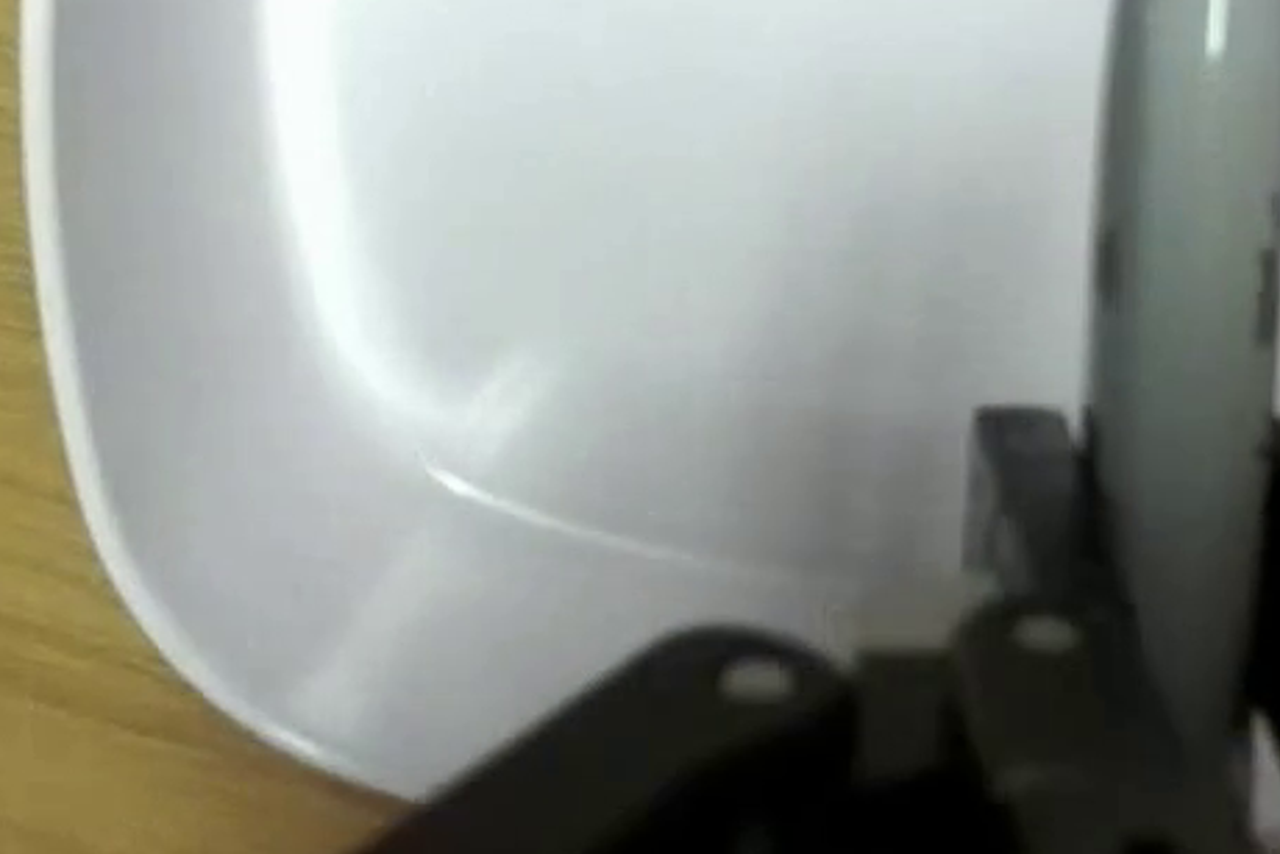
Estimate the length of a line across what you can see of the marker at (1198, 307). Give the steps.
Physical size ≈ 1.4 cm
Endpoints: (1091, 301), (1278, 312)
Size in the image = √((1278 - 1091)² + (312 - 301)²) = 187 px
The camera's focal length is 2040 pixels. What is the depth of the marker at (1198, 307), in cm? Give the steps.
Distance = focal length × physical size / size in the image = 2040 × 1.4 / 187 = 15.3 cm
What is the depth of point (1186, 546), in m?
0.15
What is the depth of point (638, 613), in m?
0.30
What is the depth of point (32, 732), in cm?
34.4
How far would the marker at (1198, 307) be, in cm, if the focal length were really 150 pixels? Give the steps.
Distance = focal length × physical size / size in the image = 150 × 1.4 / 187 = 1.1 cm
